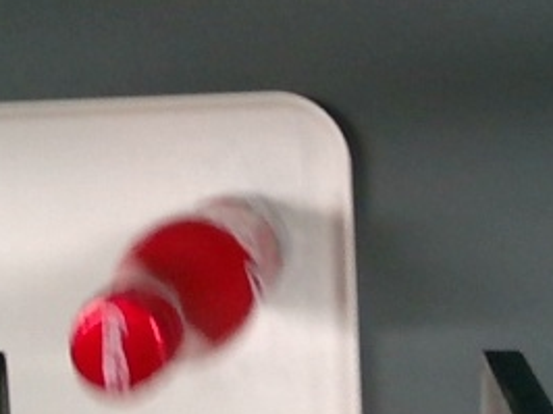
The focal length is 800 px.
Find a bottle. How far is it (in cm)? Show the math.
Position in the image: (190, 279)
Edges: (144, 234), (204, 350)
Apparent size = sqrt((204 - 144)^2 + (350 - 234)^2) = 131 px
Real size: about 4.7 cm
Distance = focal length * real size / apparent size = 800 * 4.7 / 131 = 28.7 cm
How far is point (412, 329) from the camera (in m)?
0.378
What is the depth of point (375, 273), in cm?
38.1
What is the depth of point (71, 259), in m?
0.395
